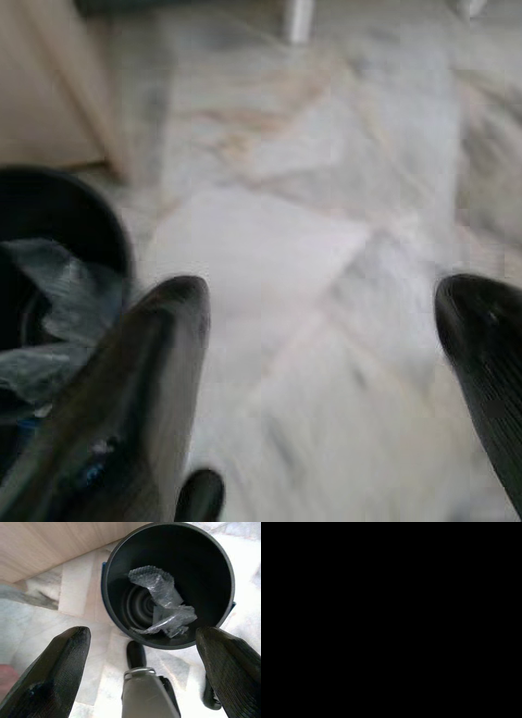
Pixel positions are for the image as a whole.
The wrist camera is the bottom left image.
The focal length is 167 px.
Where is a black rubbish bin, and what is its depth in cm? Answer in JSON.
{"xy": [220, 567], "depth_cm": 38.2}
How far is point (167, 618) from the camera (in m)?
0.442
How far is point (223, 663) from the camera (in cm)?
7.2
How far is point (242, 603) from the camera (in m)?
0.650
